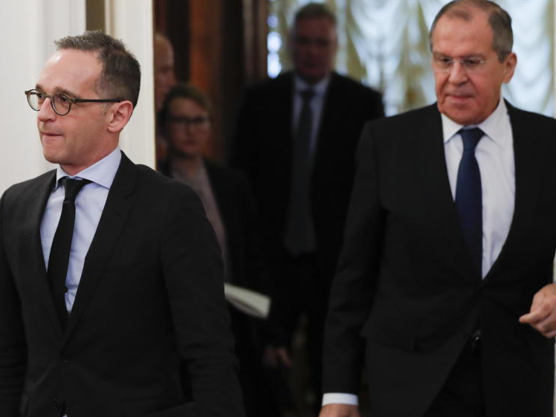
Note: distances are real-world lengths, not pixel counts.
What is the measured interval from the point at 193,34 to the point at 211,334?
924 centimetres

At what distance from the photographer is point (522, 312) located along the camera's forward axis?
489 cm

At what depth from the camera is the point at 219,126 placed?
1363 cm

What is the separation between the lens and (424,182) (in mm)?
4978

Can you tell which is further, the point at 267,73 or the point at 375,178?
the point at 267,73

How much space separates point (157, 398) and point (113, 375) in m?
0.10

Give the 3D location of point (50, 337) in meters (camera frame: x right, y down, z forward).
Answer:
(-0.45, 0.25, 3.81)

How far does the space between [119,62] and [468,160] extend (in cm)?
129

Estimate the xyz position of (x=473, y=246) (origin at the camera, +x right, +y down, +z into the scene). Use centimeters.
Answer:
(49, 9, 486)

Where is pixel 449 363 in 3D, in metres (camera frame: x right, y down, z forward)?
(0.42, 0.38, 4.79)

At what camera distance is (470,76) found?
16.0ft

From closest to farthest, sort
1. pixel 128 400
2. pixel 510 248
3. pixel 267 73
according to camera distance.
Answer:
pixel 128 400 → pixel 510 248 → pixel 267 73

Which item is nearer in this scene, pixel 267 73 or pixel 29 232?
pixel 29 232

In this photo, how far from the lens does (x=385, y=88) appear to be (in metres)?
14.6

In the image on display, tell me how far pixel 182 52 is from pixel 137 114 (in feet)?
22.6

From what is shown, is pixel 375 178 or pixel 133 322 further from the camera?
pixel 375 178

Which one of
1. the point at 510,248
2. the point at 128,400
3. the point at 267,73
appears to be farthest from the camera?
the point at 267,73

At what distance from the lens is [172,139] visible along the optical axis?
27.2 feet

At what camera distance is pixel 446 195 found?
4906mm

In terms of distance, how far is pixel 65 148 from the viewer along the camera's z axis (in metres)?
3.87

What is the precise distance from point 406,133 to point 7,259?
4.81 ft

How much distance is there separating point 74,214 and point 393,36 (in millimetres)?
10748

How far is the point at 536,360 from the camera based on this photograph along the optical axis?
495cm
